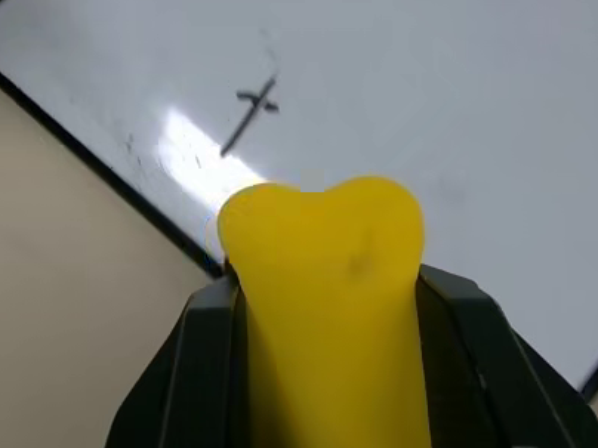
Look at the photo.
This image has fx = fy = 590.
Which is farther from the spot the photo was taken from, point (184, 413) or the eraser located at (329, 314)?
The eraser located at (329, 314)
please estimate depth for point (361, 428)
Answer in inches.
Around 3.4 inches
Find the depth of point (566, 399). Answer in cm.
Around 6.7 centimetres
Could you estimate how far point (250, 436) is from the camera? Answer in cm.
Around 8.4 centimetres
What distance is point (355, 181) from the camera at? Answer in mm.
Around 106 millimetres
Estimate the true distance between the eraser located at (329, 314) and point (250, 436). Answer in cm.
Around 2.2 centimetres
